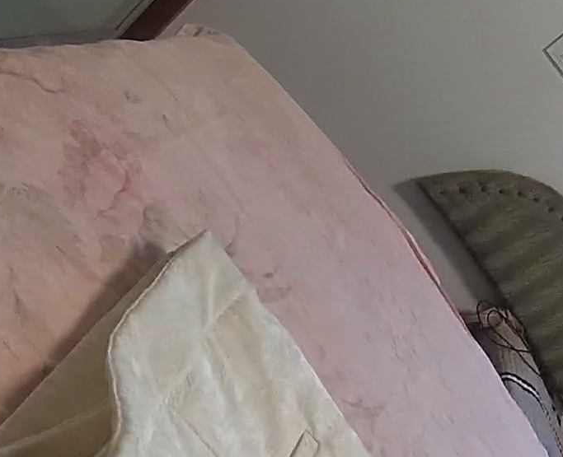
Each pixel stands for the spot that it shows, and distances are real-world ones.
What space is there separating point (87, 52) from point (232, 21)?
1157mm

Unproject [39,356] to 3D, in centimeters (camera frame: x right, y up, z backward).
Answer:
(-9.1, -4.7, -21.7)

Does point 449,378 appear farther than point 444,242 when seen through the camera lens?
No

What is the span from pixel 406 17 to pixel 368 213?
2.919 ft

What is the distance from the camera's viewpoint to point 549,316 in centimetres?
155.0

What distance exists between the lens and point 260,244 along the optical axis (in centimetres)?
41.8

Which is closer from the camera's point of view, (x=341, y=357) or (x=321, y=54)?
(x=341, y=357)

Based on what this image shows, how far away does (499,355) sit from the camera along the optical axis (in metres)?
1.377

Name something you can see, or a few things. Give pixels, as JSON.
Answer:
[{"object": "cream pants", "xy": [228, 389]}]

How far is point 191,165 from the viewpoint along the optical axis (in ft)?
1.337

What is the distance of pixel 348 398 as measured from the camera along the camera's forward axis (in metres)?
0.401

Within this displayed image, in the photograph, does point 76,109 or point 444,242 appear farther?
point 444,242

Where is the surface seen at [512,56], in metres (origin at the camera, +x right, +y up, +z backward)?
(0.573, 0.436, -1.395)

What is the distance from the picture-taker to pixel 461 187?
4.951 feet

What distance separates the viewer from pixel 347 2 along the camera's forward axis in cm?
143.4

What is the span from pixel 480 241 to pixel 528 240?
0.433 feet

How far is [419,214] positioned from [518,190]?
0.882 feet

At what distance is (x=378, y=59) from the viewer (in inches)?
57.77
